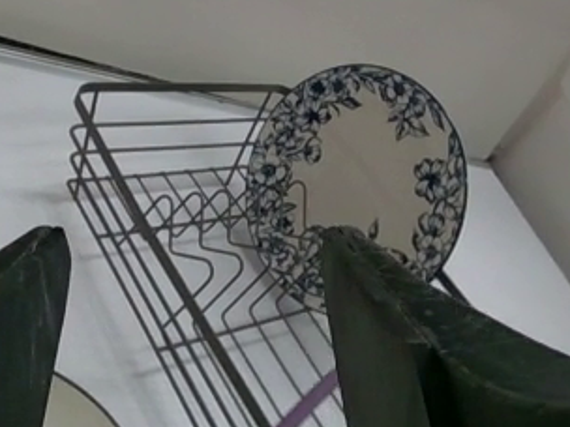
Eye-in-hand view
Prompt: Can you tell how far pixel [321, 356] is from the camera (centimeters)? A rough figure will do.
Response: Approx. 65 centimeters

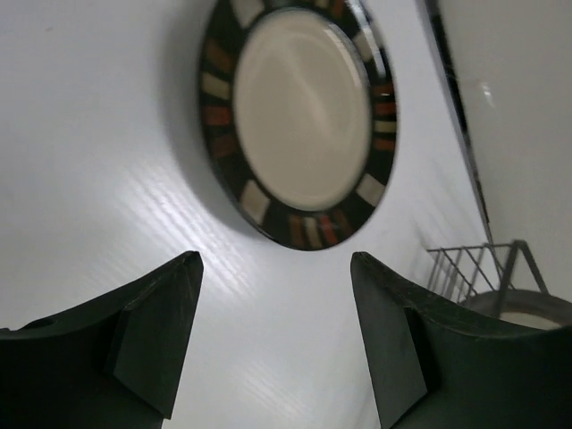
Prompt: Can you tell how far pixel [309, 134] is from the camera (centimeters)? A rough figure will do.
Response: Approx. 29 centimeters

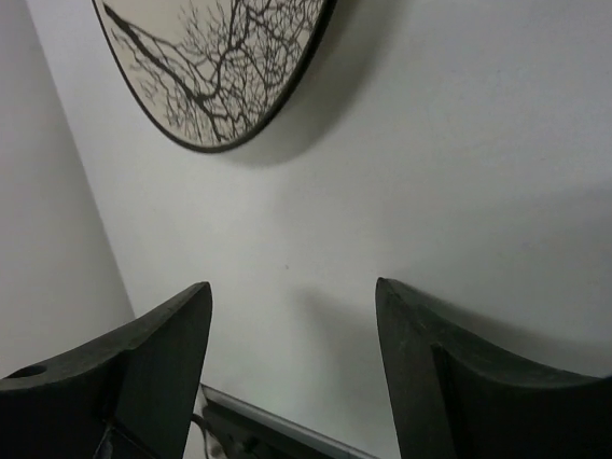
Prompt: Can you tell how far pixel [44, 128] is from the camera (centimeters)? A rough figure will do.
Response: Approx. 46 centimeters

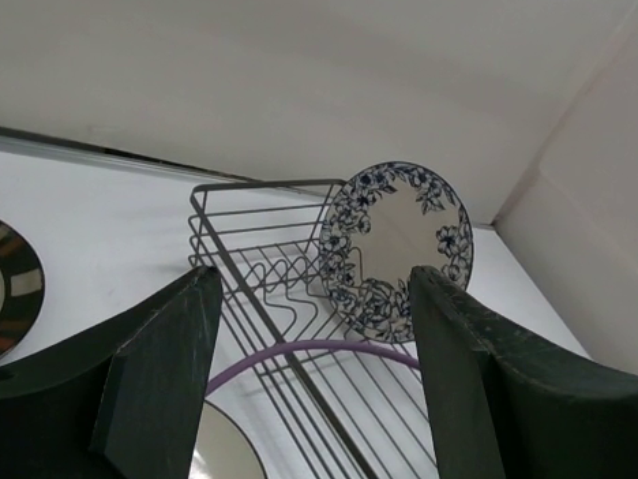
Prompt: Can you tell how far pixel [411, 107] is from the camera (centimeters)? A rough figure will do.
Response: Approx. 86 centimeters

